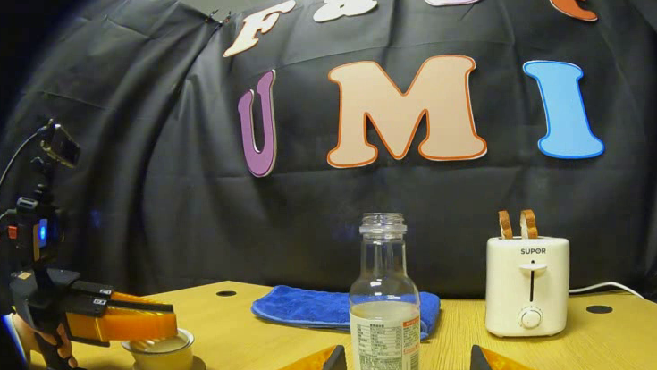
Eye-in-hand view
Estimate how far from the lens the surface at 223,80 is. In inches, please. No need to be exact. The z-distance from the camera to the surface at 223,80 is 33 inches.
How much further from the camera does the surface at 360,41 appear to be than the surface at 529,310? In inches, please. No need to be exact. Taking the surface at 529,310 as the reference, the surface at 360,41 is farther away by 17 inches.
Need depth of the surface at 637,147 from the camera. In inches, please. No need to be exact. The surface at 637,147 lies at roughly 12 inches from the camera.
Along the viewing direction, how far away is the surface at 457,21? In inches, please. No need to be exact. The surface at 457,21 lies at roughly 22 inches from the camera.
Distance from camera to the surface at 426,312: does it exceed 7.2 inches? Yes.
